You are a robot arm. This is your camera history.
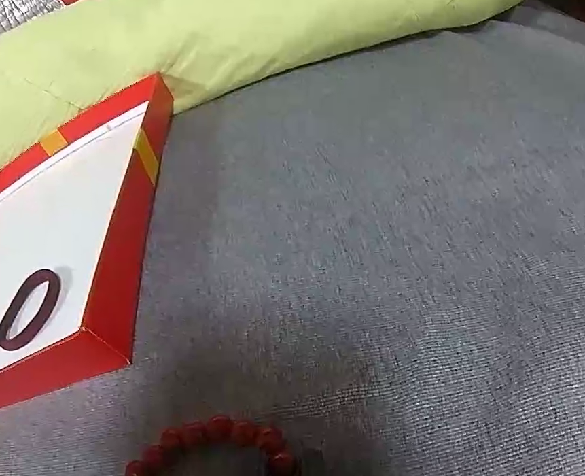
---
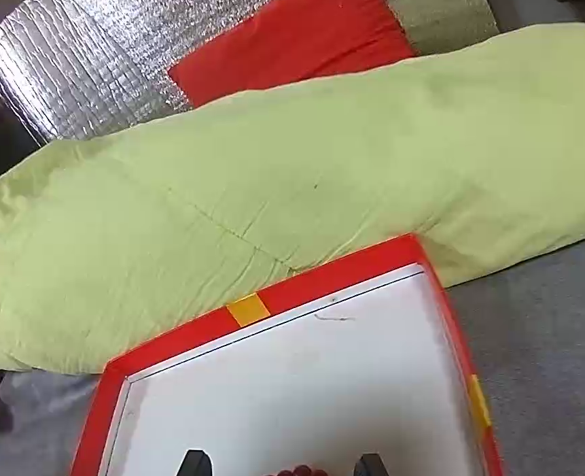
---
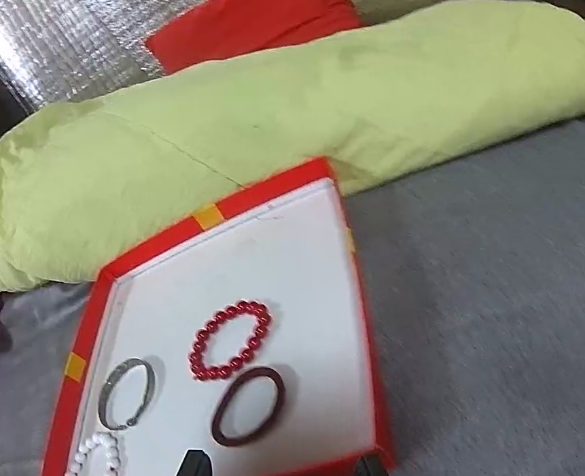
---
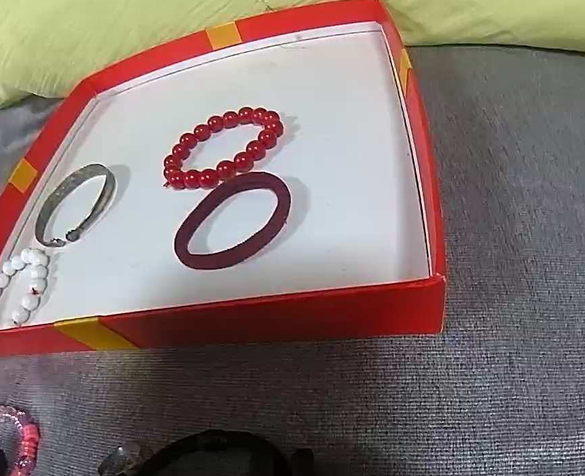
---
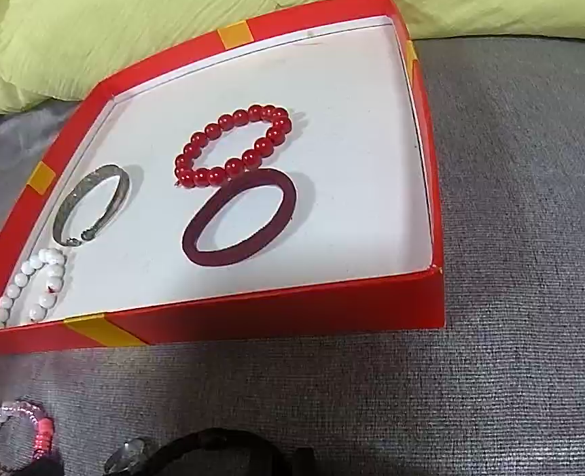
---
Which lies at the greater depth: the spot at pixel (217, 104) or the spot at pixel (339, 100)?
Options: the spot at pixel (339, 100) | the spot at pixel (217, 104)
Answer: the spot at pixel (217, 104)
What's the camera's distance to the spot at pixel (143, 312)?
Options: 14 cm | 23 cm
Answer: 14 cm
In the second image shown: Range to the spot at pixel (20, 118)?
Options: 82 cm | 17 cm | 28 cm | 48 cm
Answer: 82 cm
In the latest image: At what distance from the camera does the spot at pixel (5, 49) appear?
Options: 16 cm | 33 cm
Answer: 33 cm
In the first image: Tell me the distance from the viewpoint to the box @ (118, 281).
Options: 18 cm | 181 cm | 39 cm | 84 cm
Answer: 18 cm
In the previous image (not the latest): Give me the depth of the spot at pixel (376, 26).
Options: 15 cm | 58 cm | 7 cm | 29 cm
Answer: 29 cm
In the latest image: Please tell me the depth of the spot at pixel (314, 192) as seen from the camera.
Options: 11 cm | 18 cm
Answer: 18 cm
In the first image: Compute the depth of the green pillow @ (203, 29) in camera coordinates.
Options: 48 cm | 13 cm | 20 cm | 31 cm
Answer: 31 cm
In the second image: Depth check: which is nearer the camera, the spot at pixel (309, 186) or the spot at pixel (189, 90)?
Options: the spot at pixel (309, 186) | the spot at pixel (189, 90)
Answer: the spot at pixel (309, 186)
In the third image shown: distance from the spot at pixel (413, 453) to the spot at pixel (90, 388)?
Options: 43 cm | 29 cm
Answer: 29 cm
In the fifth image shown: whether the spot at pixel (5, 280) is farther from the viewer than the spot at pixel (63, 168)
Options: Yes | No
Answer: No
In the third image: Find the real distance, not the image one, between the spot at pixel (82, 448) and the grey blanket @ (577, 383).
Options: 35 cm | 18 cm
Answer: 35 cm
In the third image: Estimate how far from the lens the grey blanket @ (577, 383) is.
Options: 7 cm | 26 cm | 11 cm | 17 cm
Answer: 17 cm
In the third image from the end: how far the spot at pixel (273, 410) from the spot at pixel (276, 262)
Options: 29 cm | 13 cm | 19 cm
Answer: 13 cm
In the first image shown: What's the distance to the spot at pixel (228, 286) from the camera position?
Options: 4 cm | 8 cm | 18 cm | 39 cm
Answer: 18 cm
